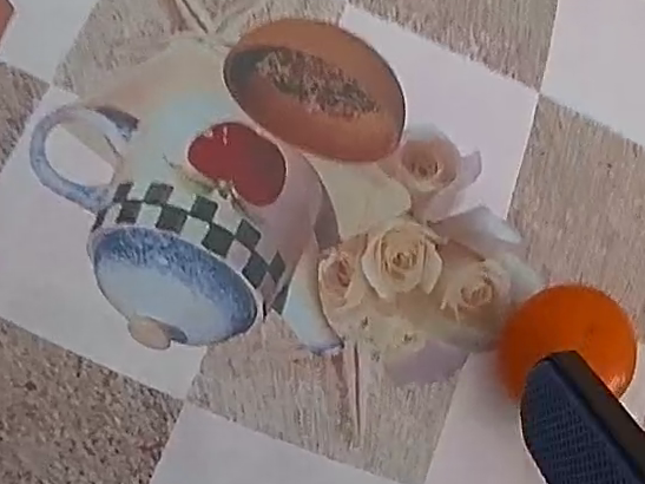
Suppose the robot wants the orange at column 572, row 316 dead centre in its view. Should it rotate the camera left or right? Right
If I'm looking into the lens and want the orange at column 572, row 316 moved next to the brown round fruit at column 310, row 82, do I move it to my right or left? Right
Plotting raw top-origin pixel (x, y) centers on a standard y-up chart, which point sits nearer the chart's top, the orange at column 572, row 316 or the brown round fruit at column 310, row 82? The orange
